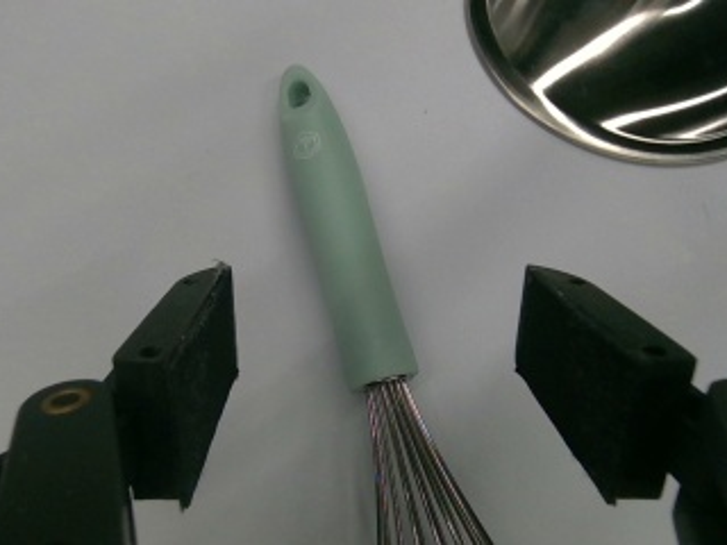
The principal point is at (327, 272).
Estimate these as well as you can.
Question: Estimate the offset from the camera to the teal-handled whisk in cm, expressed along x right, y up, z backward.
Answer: (2.6, -6.6, -13.2)

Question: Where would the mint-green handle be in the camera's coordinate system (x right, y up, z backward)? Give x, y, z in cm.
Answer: (-0.2, 3.6, -16.6)

